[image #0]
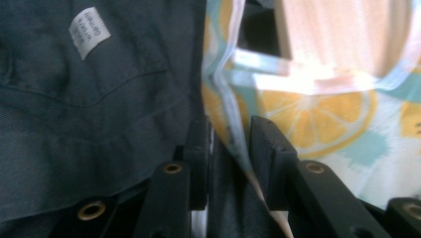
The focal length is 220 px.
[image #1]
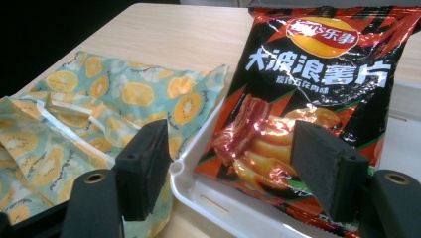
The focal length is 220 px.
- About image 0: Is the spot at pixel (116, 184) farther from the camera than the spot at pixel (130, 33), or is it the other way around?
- The spot at pixel (130, 33).
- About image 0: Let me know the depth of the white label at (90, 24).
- About 15.9 cm.
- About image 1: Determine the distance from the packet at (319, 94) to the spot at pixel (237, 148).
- About 7.9 cm.
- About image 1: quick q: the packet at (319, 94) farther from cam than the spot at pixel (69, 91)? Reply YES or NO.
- NO.
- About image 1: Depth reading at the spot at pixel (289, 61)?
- About 18.7 cm.
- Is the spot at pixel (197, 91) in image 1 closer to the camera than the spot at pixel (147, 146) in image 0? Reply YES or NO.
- NO.
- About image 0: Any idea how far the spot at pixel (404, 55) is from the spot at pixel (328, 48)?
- About 3.7 cm.
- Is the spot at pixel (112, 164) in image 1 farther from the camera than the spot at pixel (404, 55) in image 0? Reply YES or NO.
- YES.
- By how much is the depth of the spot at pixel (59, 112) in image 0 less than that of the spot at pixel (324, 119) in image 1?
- 3.7 cm.
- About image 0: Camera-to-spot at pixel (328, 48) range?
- About 9.6 cm.
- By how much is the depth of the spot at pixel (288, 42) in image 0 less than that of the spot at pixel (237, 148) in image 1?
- 8.8 cm.
